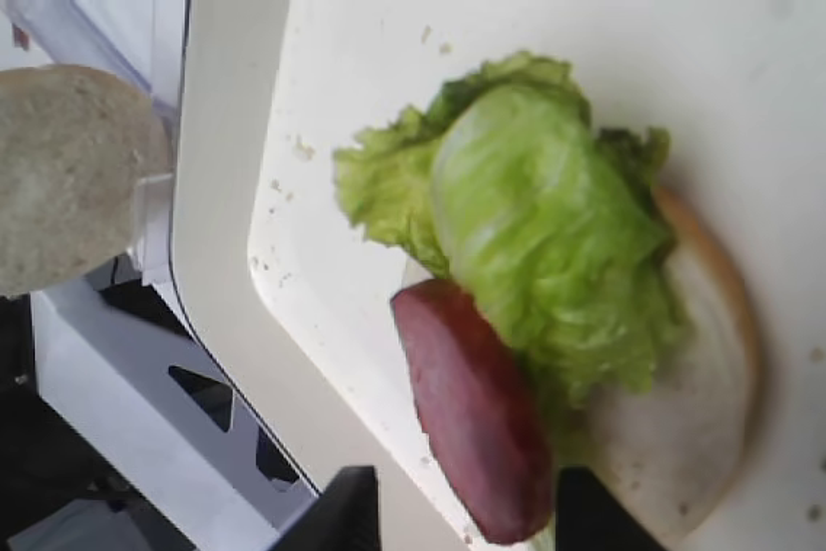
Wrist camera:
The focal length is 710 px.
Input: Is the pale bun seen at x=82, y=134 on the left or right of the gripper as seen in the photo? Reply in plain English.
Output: In the photo, the pale bun seen at x=82, y=134 is found to the left of the gripper.
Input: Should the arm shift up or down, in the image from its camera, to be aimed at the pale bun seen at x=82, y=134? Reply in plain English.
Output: To point straight at the pale bun seen at x=82, y=134, the robot's hand shifts in its camera picture up.
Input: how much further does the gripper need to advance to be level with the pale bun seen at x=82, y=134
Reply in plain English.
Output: Projected onto the approach axis, the distance from the fingertips to the pale bun seen at x=82, y=134 comes to 0.140 metres.
